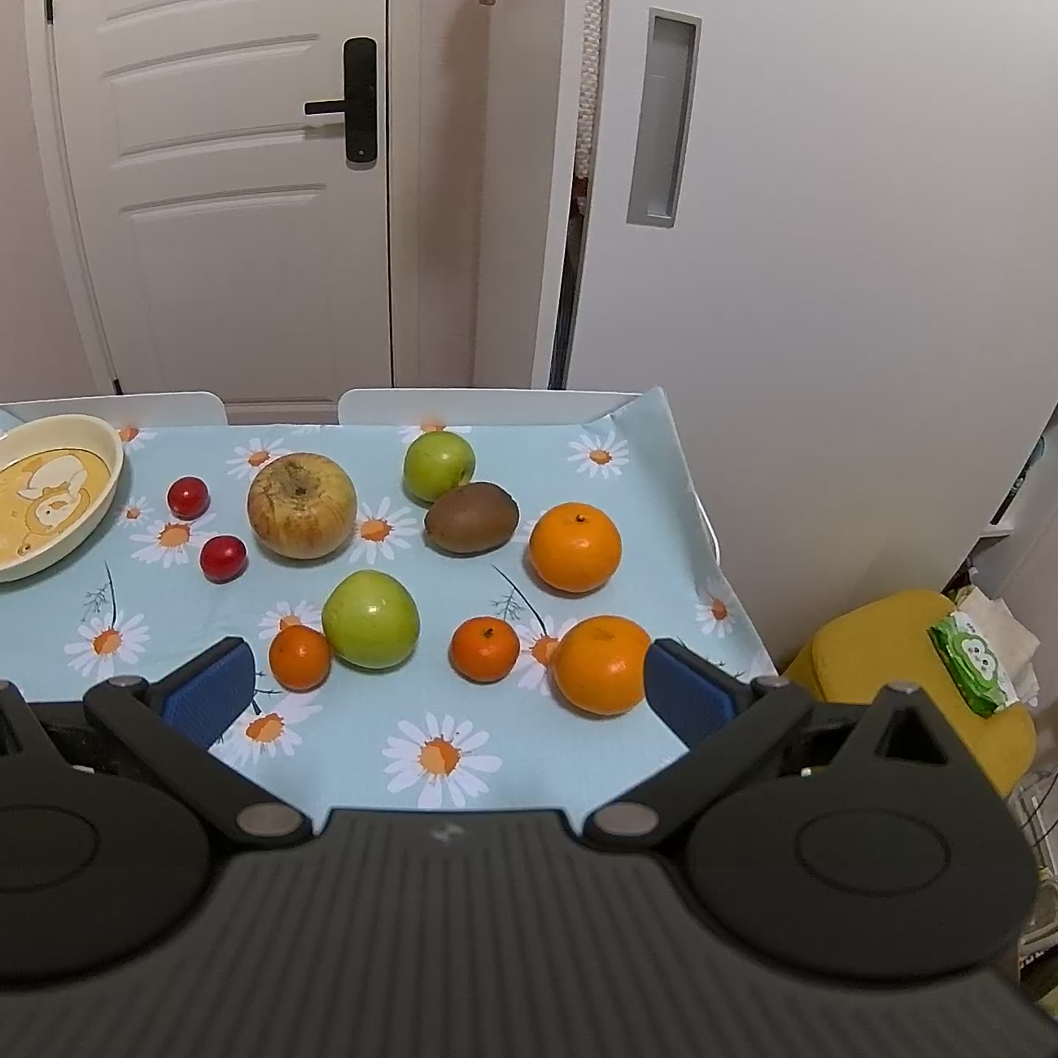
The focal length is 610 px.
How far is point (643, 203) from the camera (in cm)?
47.5
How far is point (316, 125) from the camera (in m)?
1.09
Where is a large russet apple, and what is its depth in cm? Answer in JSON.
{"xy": [302, 505], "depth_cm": 38.4}
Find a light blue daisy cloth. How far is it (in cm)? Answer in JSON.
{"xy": [439, 758], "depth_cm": 31.3}
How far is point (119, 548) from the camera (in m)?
0.42
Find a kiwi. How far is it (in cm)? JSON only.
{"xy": [471, 518], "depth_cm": 41.4}
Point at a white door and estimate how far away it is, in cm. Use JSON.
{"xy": [243, 204], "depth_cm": 119.5}
